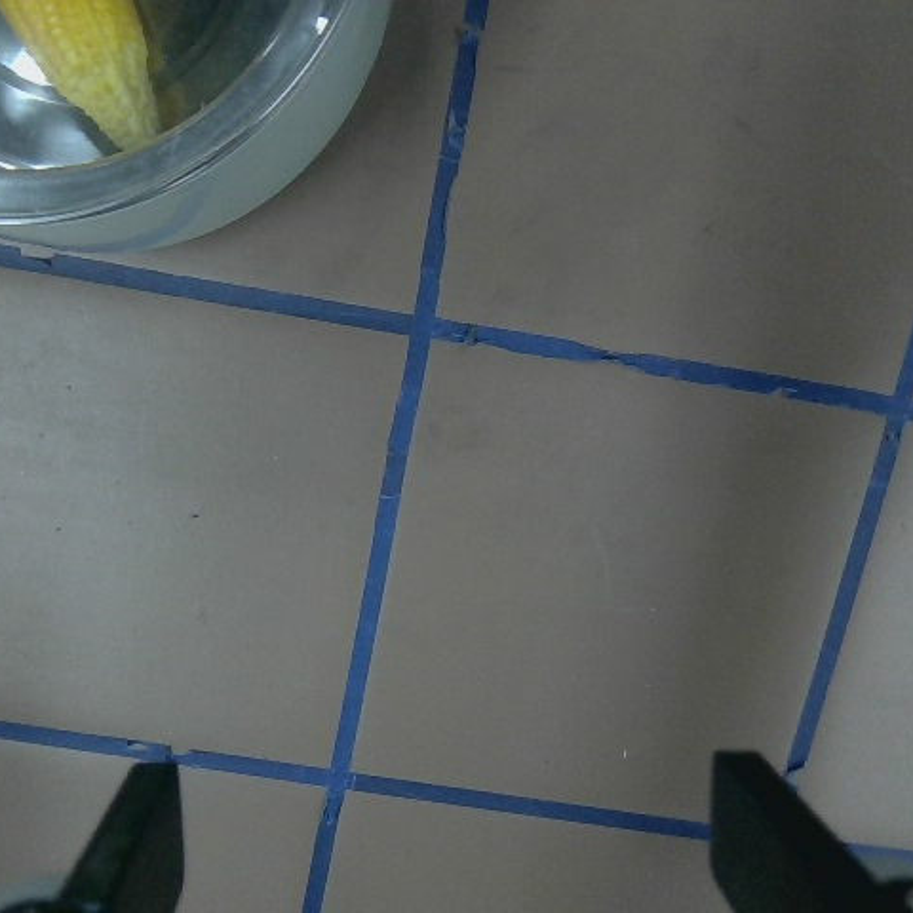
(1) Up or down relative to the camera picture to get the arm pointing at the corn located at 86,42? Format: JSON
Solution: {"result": "up"}
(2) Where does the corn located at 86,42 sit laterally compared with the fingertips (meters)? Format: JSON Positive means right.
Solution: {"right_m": -0.112}
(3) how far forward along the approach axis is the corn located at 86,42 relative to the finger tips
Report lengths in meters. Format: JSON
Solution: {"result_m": 0.166}
